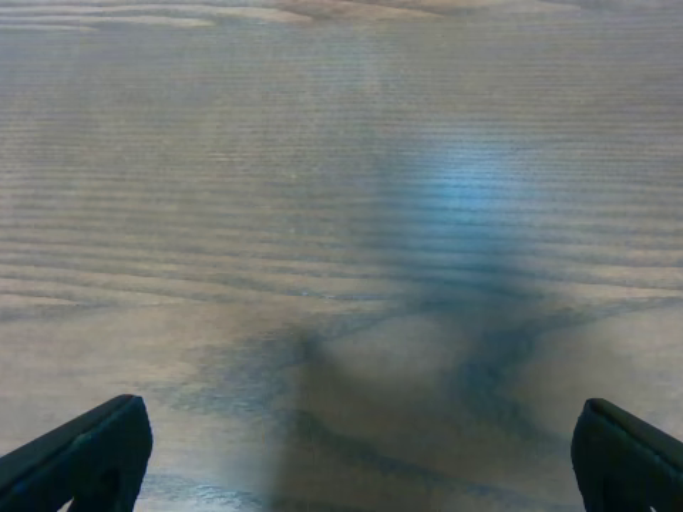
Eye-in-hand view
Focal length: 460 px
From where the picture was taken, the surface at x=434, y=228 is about 20.7cm away.
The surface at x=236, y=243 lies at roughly 21.0cm from the camera.
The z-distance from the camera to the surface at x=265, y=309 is 19.6cm.
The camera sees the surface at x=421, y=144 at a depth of 22.7cm.
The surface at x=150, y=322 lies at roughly 19.7cm from the camera.
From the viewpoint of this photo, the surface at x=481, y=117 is 23.2cm away.
